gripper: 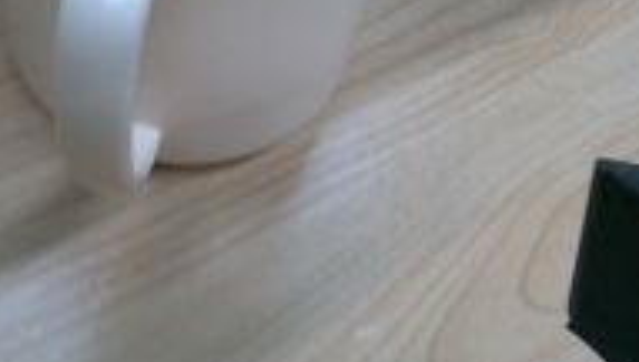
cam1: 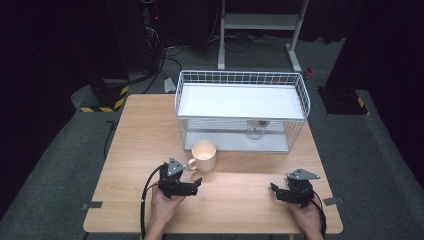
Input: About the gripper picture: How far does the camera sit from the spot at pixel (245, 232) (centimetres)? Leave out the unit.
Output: 16.4
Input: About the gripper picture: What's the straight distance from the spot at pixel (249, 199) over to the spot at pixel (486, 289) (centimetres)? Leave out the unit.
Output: 5.6
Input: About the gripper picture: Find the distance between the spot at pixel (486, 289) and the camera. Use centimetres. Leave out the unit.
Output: 17.2
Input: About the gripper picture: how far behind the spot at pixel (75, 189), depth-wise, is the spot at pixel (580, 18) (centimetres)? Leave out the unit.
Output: 6.9
